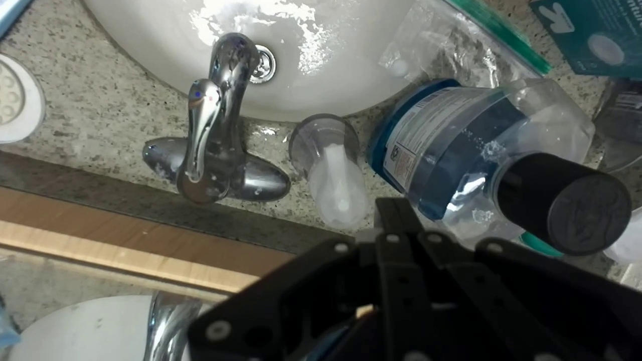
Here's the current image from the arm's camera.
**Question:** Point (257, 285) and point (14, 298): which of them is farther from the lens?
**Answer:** Point (14, 298).

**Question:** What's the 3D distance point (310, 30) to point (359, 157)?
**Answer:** 14.7 centimetres.

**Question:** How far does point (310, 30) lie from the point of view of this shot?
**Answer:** 38.7 centimetres.

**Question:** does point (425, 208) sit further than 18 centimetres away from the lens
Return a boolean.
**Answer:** True

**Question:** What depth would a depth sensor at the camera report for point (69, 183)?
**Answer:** 36.4 centimetres.

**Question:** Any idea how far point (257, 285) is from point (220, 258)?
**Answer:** 22.4 centimetres.

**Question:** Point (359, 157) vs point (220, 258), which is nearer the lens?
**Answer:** Point (220, 258).

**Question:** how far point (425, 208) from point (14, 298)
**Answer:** 48.5 centimetres.

